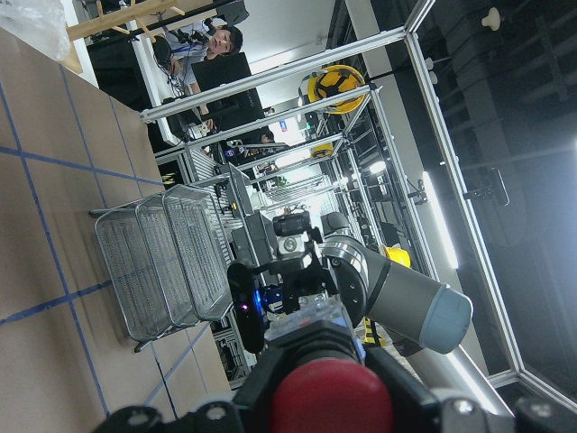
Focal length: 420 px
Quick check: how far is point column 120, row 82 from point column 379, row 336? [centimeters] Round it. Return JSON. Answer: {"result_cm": 197}
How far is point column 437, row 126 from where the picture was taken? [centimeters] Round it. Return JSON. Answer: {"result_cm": 137}
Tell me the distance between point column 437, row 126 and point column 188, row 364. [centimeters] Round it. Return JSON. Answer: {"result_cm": 105}
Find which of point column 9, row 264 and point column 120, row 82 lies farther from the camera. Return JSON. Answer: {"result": "point column 120, row 82"}
